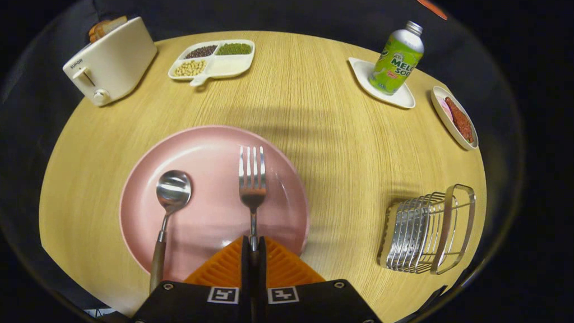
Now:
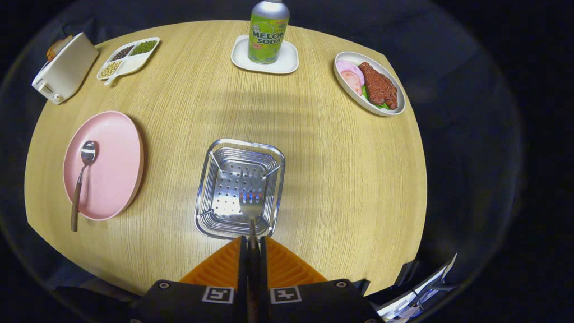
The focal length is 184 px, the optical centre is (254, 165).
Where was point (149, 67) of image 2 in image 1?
[254, 74]
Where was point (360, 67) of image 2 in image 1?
[446, 102]
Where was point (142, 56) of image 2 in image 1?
[238, 59]
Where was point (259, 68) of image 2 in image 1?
[386, 99]
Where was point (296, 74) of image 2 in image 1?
[414, 109]
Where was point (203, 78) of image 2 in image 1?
[339, 101]
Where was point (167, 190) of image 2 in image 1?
[328, 247]
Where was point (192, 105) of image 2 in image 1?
[341, 134]
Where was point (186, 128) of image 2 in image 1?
[343, 164]
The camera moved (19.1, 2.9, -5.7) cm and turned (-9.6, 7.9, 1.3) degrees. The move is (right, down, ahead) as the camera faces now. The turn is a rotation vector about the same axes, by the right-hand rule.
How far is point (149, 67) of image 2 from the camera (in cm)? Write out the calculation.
Same point in image 1: (254, 74)
Lens distortion: too large to triangulate
Estimated depth ≈ 29.9 cm
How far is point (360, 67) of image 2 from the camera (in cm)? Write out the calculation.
Same point in image 1: (446, 102)
Lens distortion: too large to triangulate
Estimated depth ≈ 30.3 cm
